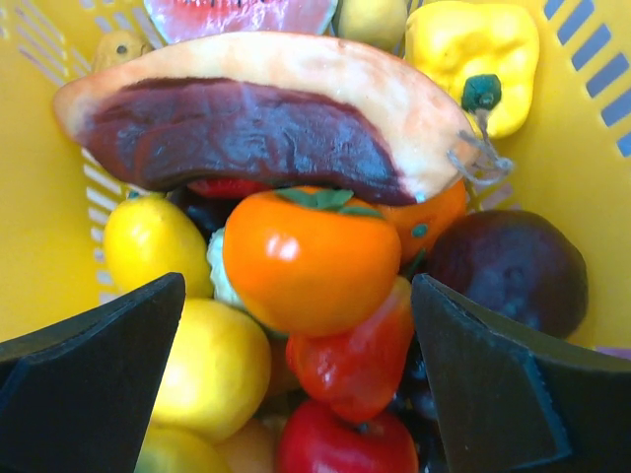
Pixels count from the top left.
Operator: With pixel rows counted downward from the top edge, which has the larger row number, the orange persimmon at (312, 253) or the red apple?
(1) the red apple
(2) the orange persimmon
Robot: (1) the red apple
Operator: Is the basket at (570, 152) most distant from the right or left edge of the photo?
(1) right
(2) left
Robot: (2) left
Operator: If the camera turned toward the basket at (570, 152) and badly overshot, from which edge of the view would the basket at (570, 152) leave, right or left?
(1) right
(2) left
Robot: (2) left
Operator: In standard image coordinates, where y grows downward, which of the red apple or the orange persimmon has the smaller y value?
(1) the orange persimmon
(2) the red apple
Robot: (1) the orange persimmon
